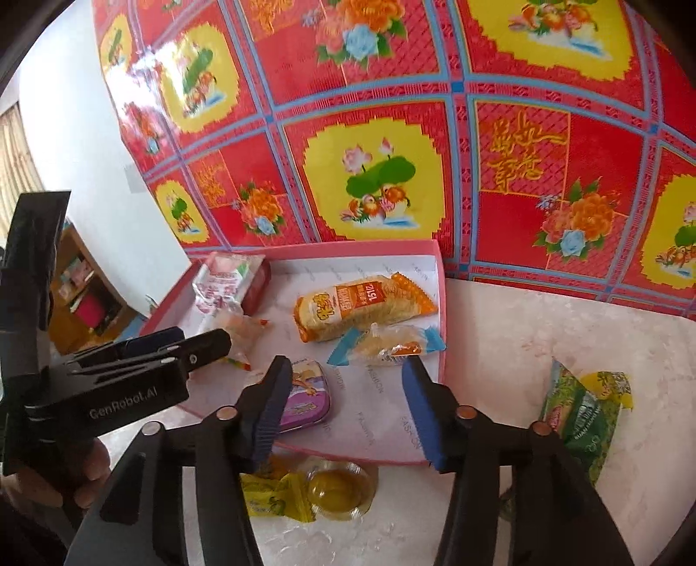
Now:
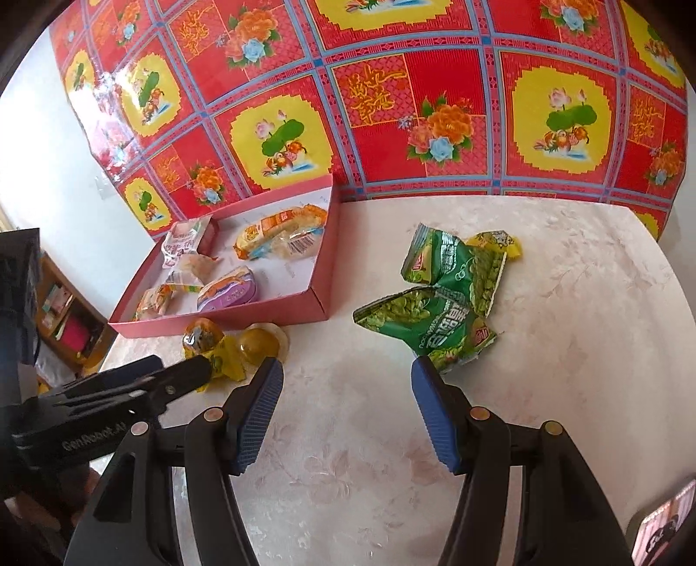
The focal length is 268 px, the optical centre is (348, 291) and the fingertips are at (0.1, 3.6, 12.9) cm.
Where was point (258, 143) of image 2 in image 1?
[343, 175]
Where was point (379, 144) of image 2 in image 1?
[507, 220]
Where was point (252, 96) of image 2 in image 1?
[347, 108]
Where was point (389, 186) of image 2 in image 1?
[499, 269]
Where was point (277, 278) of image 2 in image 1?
[357, 386]
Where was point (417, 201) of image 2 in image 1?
[531, 299]
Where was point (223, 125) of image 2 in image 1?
[296, 139]
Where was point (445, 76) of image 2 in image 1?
[605, 158]
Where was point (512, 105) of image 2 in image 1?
[654, 211]
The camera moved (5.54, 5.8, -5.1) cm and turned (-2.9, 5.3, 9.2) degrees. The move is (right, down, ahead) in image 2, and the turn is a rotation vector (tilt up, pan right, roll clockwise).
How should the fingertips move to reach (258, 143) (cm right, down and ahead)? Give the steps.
In image 1: (343, 175)
Lens distortion: too large to triangulate
Estimated depth ~ 22.6 cm
Right of the camera ~ -8.9 cm
Down from the camera ~ -14.7 cm
From the fingertips = (right, down, depth) - fingertips = (-8.9, -14.7, 22.6) - (0.1, 3.6, 12.9) = (-9.0, -18.3, 9.7) cm
Between the fingers? no
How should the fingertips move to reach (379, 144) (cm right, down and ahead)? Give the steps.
In image 1: (507, 220)
Lens distortion: too large to triangulate
Estimated depth ~ 20.8 cm
Right of the camera ~ 2.7 cm
Down from the camera ~ -12.8 cm
From the fingertips = (right, down, depth) - fingertips = (2.7, -12.8, 20.8) - (0.1, 3.6, 12.9) = (2.6, -16.4, 7.9) cm
Between the fingers? no
